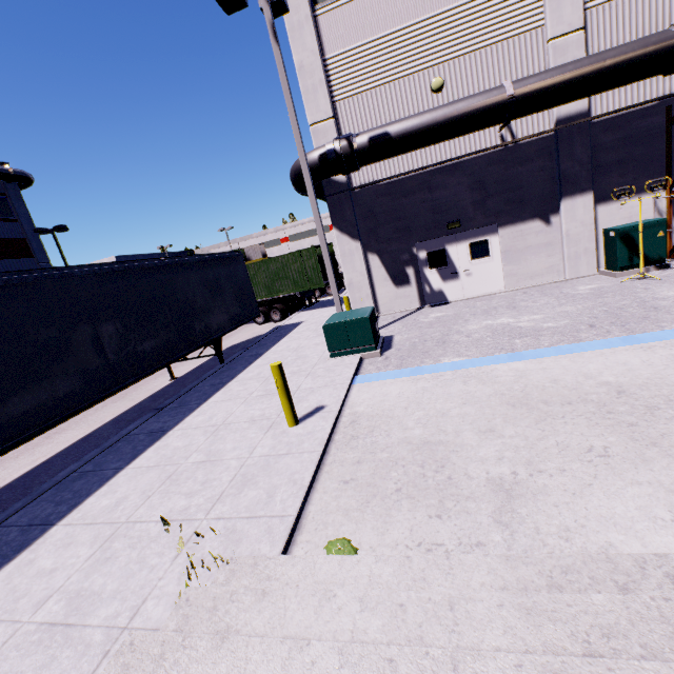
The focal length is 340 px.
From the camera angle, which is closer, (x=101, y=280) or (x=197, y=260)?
(x=101, y=280)

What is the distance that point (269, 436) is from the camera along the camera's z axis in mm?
5895

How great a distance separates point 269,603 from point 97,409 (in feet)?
37.2

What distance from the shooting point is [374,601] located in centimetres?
237

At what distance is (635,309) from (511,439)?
6266mm

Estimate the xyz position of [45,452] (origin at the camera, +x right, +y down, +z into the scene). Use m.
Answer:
(-7.32, 2.90, 8.47)

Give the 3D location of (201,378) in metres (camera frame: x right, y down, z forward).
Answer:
(-4.25, 1.31, 10.59)

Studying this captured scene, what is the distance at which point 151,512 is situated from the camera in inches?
181

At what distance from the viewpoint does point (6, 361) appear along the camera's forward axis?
5672 millimetres

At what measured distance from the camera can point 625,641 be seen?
6.05ft

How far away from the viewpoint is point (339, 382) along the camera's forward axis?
7.54 meters

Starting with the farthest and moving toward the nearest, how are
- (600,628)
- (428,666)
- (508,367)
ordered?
1. (508,367)
2. (600,628)
3. (428,666)

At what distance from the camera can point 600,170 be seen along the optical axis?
1128 centimetres

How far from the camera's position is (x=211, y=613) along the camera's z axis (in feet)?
8.45

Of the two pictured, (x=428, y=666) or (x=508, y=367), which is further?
(x=508, y=367)

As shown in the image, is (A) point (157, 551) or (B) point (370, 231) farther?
(B) point (370, 231)

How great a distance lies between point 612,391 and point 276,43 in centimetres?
1102

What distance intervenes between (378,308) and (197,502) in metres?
10.8

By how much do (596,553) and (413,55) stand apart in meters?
14.3

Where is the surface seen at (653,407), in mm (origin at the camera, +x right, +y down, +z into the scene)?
(4116, 911, 4383)

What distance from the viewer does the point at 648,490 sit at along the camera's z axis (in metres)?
3.24

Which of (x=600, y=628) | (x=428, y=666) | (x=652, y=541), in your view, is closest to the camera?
(x=428, y=666)

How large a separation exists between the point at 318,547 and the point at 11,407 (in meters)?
5.74
